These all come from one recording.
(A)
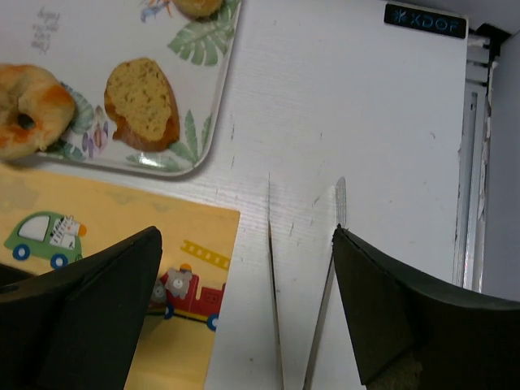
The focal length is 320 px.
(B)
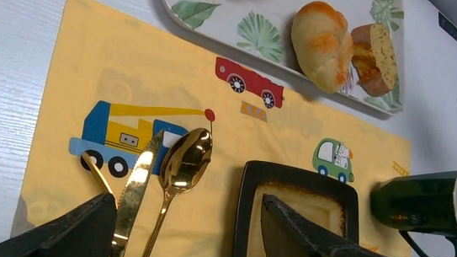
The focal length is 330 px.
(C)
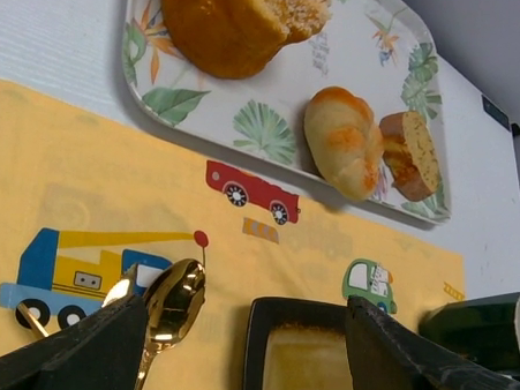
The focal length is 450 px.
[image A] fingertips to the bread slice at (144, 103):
26.9 cm.
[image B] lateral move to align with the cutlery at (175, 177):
1.6 cm to the left.
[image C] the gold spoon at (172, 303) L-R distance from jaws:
5.2 cm to the left.
